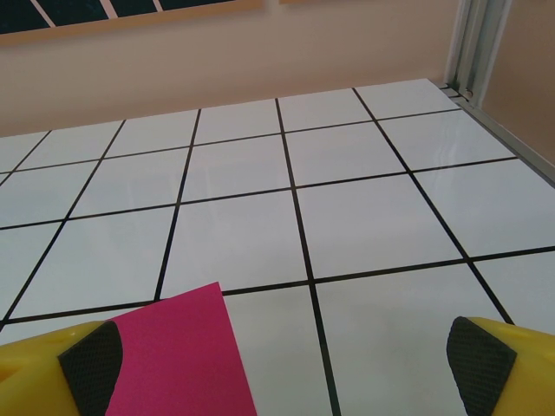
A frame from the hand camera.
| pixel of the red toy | Red toy not visible |
| lens-to-surface at (288,21) distance (cm) | 41 |
| sheet (x, y) | (182,364) |
| the surface at (404,232) behind the surface at (270,372) (depth) (cm) | 7 |
